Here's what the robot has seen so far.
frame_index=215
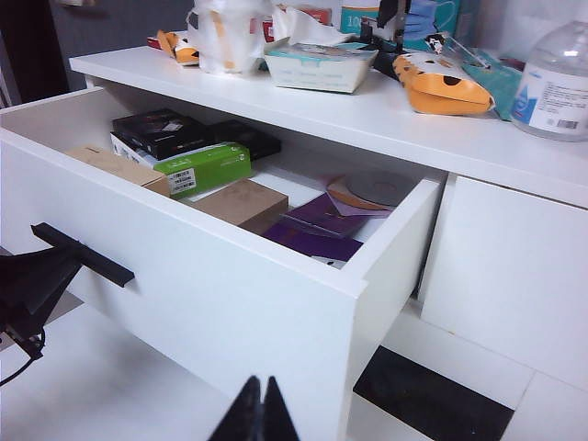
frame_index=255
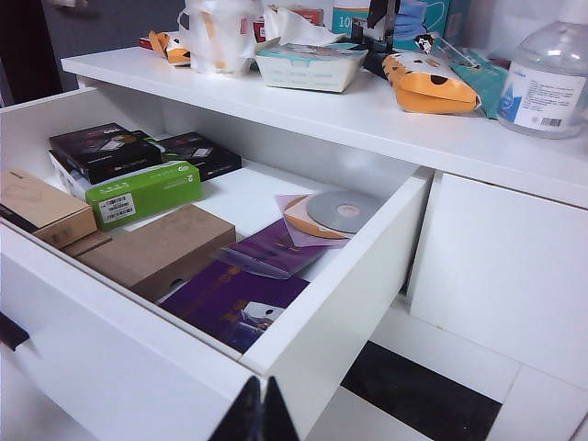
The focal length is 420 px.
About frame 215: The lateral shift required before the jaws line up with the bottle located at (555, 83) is 24 cm right.
